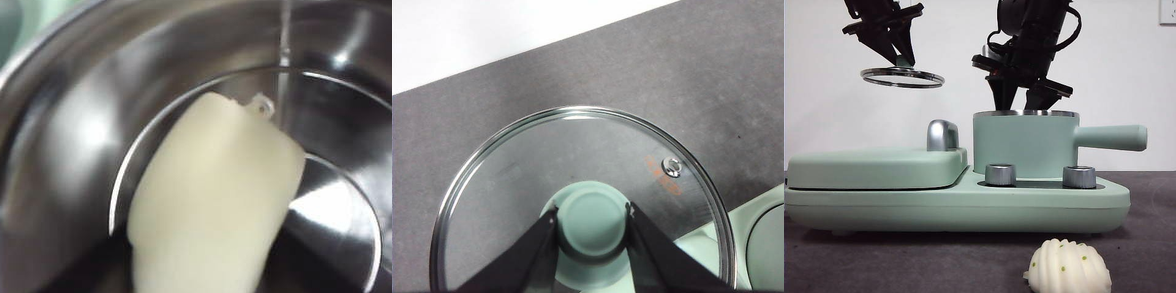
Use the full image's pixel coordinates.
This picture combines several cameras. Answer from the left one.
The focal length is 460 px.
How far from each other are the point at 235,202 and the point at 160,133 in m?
0.05

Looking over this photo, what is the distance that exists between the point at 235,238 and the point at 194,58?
59 millimetres

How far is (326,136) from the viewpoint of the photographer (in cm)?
14.8

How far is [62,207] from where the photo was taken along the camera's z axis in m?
0.13

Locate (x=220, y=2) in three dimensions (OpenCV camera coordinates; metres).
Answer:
(0.007, -0.038, 0.121)

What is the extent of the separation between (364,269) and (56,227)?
0.10 metres

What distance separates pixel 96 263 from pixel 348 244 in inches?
3.56

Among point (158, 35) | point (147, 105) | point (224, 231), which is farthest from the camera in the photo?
point (147, 105)

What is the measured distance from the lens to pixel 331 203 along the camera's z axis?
15.4cm

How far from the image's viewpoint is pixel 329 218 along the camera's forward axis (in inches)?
6.04

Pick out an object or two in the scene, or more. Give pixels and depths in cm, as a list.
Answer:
- smooth cylindrical bun (215, 206): 10.4 cm
- steel pot (16, 185): 11.5 cm

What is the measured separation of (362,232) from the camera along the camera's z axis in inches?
6.03

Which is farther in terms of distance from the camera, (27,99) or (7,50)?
(7,50)

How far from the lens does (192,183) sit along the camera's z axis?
0.348 ft

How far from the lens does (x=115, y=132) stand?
0.484ft

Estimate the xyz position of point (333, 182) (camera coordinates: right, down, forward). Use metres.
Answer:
(0.045, 0.012, 0.153)

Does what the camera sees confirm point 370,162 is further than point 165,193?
Yes

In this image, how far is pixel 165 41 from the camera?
5.12 inches
